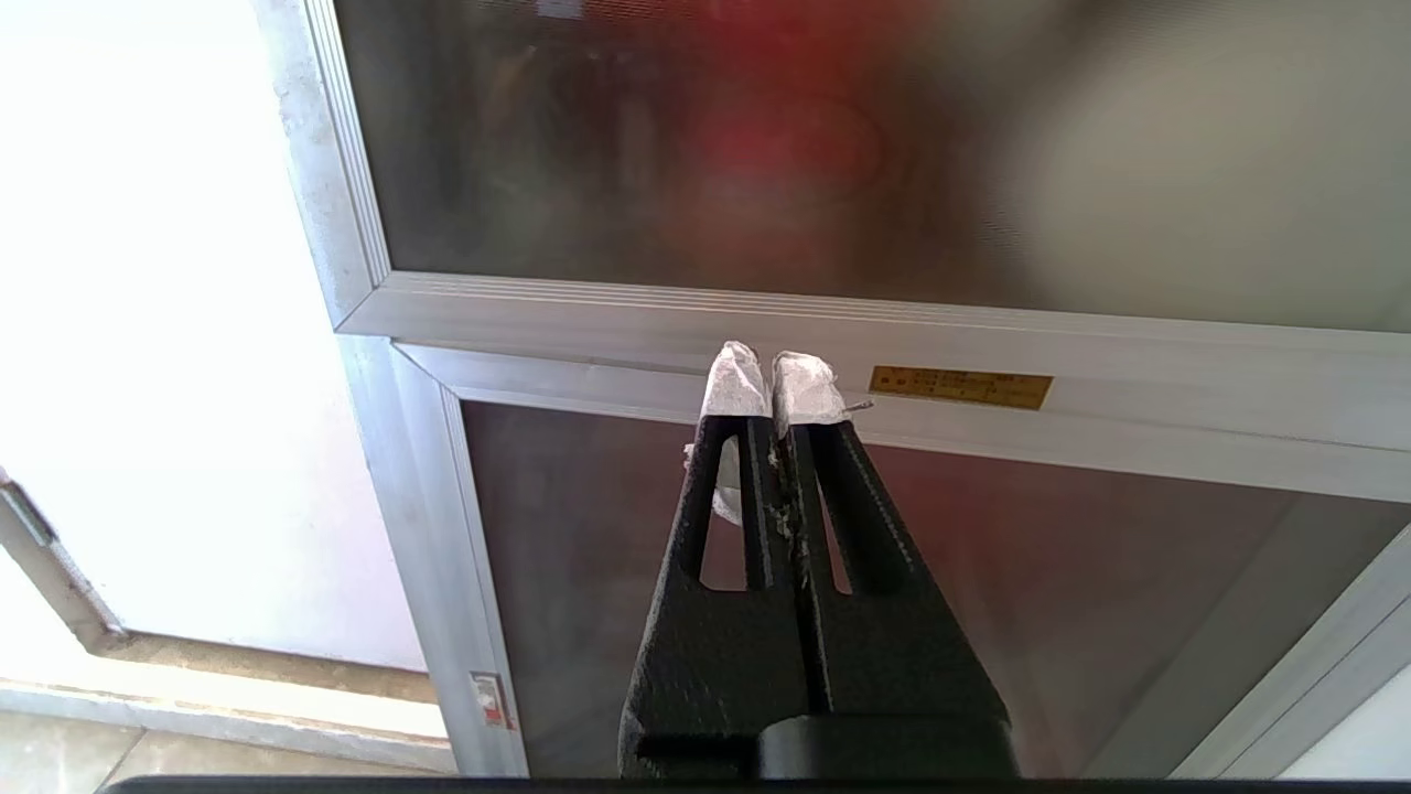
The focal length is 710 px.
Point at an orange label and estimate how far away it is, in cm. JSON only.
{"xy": [958, 386], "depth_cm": 36.3}
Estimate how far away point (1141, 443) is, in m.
0.371
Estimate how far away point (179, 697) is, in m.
1.073
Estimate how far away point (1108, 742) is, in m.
0.556
